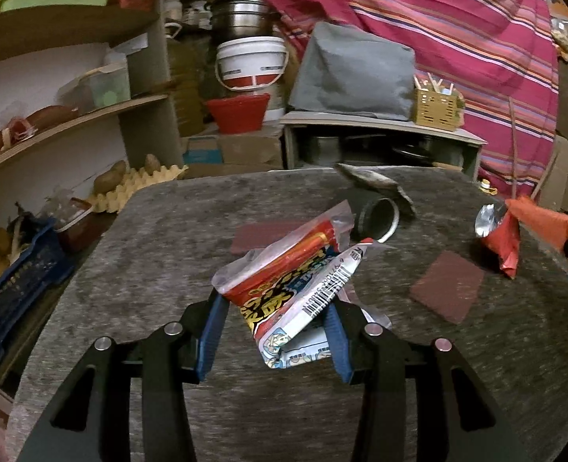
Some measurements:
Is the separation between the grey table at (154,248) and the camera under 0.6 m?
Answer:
yes
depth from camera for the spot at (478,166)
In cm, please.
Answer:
68.0
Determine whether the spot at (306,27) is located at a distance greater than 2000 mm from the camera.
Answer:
no
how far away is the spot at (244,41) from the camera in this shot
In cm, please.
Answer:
73.1
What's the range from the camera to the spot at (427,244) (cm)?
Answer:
27.3
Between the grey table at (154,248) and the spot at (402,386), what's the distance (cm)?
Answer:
32.1
